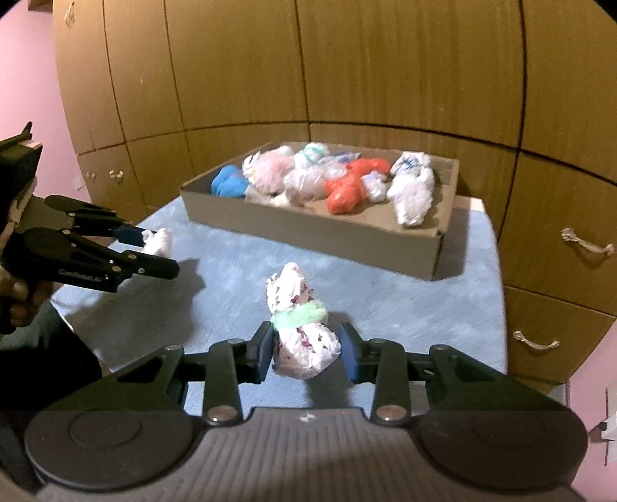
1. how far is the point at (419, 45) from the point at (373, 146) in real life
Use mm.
167 mm
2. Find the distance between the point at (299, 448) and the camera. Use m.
0.048 m
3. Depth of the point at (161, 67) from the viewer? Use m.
0.441 m
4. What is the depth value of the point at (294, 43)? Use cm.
32.4 cm
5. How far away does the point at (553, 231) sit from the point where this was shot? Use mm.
302 mm
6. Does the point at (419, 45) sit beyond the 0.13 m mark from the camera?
yep
